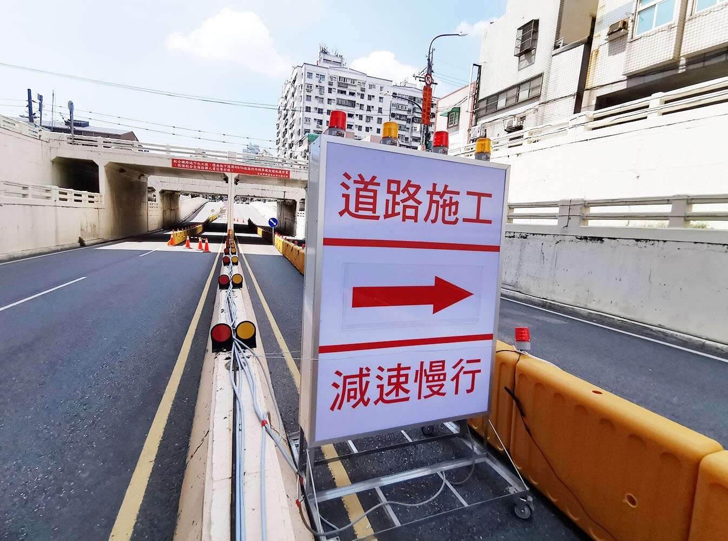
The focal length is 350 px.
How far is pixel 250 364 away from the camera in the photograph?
3.36 m

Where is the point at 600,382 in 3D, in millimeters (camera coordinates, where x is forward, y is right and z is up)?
(4895, 3318, -1577)

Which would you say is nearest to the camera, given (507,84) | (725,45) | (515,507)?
(515,507)

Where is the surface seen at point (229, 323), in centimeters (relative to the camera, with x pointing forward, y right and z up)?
(449, -173, -68)

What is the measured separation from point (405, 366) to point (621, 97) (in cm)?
2619

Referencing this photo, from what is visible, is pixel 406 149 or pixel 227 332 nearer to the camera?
pixel 406 149

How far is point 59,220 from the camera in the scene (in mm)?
17234

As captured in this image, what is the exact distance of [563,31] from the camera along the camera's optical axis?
2364 cm

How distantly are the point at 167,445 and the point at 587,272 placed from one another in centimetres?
961

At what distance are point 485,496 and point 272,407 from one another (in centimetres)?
202

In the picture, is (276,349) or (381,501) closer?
(381,501)

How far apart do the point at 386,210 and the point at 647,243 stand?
7.97 m

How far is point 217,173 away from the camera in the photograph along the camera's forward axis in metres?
28.6

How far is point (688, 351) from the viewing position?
6.44 metres

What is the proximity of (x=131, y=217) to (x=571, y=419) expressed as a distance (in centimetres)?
3398

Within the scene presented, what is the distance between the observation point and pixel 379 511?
8.54 feet

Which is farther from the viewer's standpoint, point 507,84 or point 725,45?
point 507,84

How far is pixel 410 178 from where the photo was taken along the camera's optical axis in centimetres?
248

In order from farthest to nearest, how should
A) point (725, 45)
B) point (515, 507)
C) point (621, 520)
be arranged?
1. point (725, 45)
2. point (515, 507)
3. point (621, 520)

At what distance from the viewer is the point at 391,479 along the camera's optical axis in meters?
2.68

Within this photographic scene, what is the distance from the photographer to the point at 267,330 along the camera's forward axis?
6590mm

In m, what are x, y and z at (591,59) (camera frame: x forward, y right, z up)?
(20.83, 13.60, 12.60)

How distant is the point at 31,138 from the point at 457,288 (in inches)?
1098
